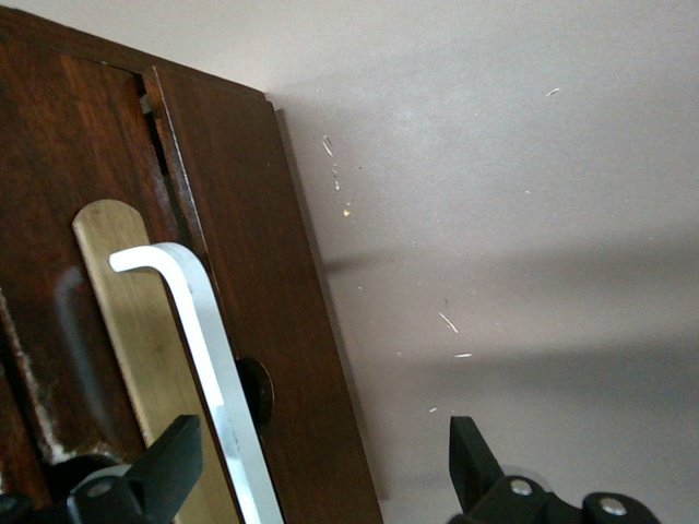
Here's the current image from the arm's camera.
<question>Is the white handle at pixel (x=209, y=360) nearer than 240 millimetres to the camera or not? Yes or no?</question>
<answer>Yes</answer>
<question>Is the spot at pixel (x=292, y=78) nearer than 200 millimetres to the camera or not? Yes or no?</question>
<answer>No</answer>
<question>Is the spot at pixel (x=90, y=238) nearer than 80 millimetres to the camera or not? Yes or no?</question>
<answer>No</answer>
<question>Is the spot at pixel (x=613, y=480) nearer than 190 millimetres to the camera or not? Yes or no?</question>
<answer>No</answer>
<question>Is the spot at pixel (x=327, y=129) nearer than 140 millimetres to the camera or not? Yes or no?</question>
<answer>No</answer>
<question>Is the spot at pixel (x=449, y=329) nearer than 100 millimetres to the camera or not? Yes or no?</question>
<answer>No</answer>
